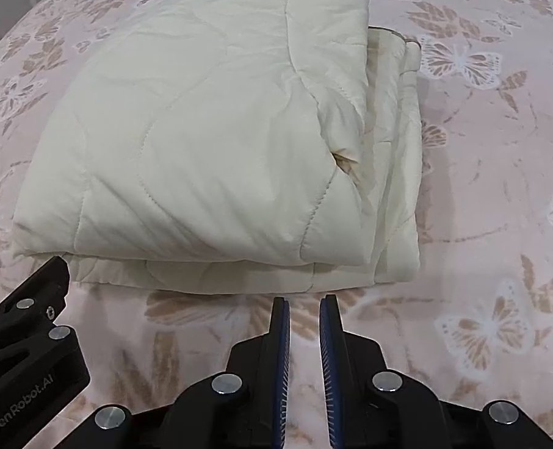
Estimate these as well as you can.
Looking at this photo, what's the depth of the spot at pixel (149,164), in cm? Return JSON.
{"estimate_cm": 17.7}
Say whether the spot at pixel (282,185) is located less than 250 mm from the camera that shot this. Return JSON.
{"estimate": true}
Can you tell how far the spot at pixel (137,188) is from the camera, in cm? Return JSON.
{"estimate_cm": 17.7}
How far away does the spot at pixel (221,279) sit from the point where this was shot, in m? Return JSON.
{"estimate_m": 0.237}
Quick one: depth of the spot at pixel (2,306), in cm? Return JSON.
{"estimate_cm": 10.6}
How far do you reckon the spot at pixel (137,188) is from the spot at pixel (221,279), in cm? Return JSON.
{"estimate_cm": 8.7}
